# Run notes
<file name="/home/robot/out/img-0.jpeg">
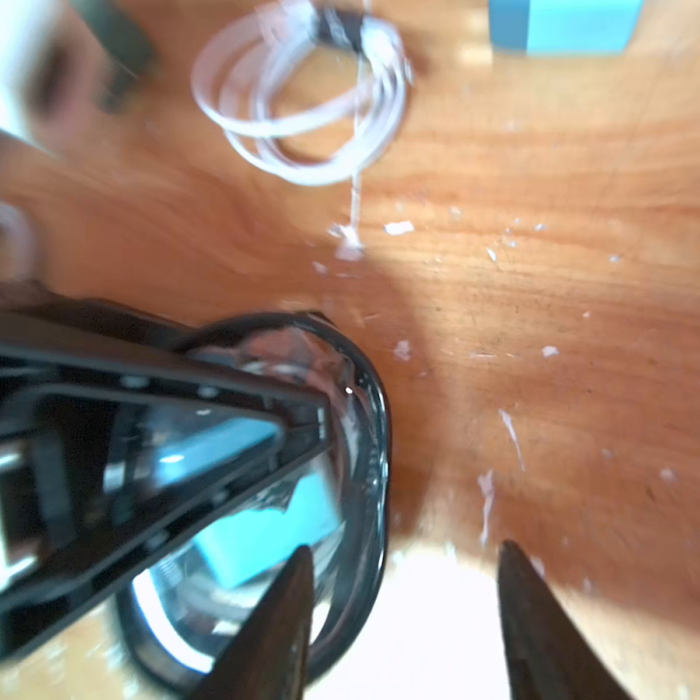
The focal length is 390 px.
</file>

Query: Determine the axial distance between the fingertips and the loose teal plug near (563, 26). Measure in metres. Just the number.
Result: 0.090
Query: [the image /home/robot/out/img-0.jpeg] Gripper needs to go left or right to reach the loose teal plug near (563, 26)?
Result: right
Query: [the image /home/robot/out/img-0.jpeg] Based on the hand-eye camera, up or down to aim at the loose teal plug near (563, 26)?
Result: up
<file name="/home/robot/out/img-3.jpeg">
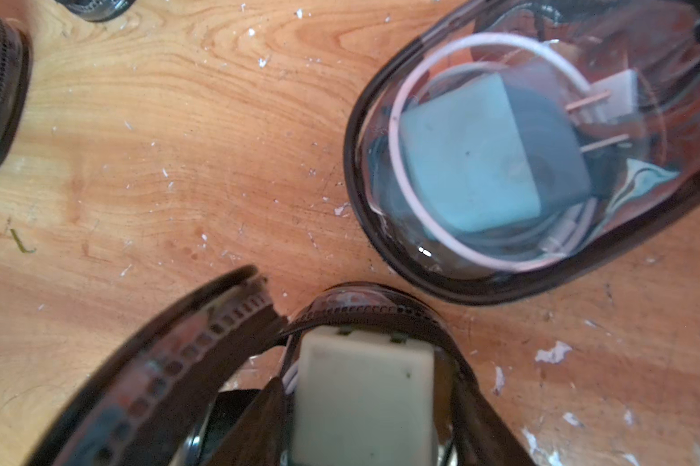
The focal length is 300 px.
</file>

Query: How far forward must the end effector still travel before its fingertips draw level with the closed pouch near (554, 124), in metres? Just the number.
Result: 0.020
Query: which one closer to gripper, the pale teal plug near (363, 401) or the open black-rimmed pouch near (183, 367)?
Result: pale teal plug
